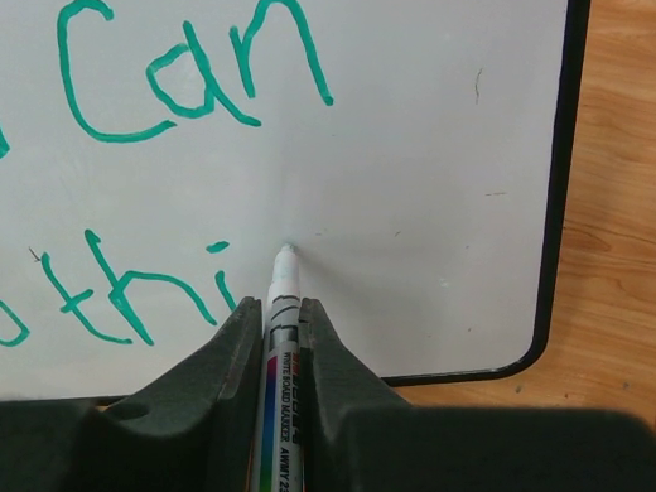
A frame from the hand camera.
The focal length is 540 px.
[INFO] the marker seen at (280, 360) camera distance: 118 millimetres
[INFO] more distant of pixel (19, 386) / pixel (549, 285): Pixel (19, 386)
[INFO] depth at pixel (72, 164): 193 millimetres
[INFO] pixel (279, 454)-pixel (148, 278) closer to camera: Pixel (279, 454)
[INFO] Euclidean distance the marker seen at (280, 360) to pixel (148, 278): 122 millimetres
